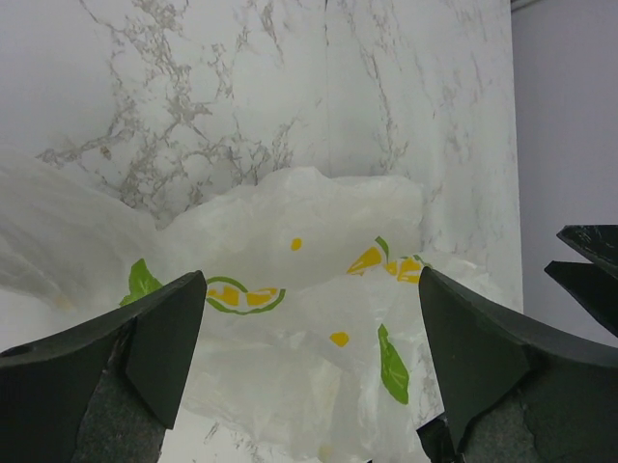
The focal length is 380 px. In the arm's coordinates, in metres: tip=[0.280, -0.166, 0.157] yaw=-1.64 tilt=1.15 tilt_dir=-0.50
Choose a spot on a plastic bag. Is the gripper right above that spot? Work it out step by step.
Plastic bag: at (312, 359)
Going straight down, the gripper lands at: (166, 277)
Offset right in the picture ~ 0.051 m
Offset up in the picture ~ -0.049 m
Picture right, in the arm's axes = (cos(yaw), sin(yaw)) = (cos(-1.64), sin(-1.64)) = (-0.069, -0.998)
Picture up, in the arm's axes = (-sin(yaw), cos(yaw)) = (0.998, -0.069)
Move = offset right * picture right + offset up * picture up = 0.051 * (-0.069, -0.998) + (-0.049) * (0.998, -0.069) = (-0.052, -0.048) m
Target = tip + move = (0.280, -0.166) + (-0.052, -0.048) = (0.228, -0.214) m
Distance to move = sqrt((-0.052)**2 + (-0.048)**2) = 0.071 m
Lined up (within 0.02 m)? 0.071 >= 0.02, so no
